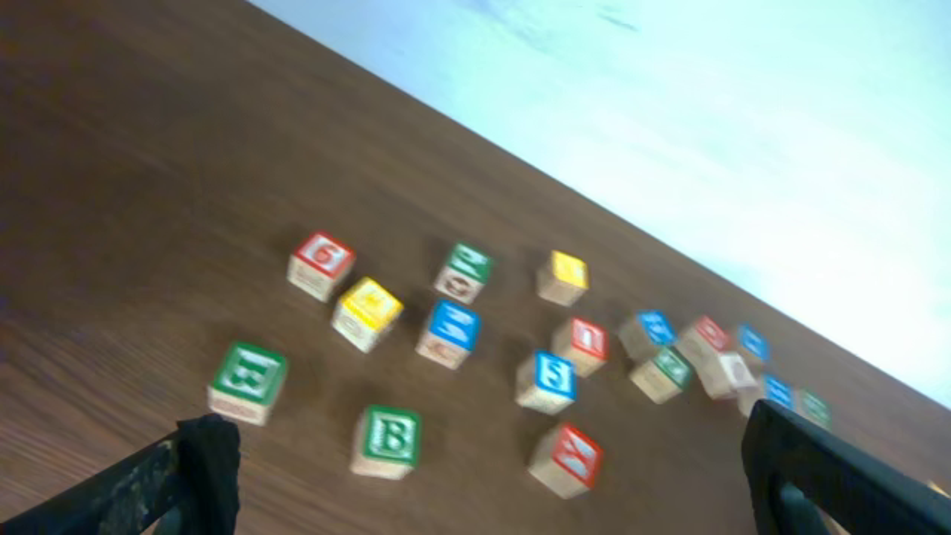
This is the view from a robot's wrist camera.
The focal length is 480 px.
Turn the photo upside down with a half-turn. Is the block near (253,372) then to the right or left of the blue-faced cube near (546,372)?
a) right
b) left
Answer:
a
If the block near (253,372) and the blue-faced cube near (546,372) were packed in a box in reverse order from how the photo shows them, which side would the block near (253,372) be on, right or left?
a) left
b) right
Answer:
b
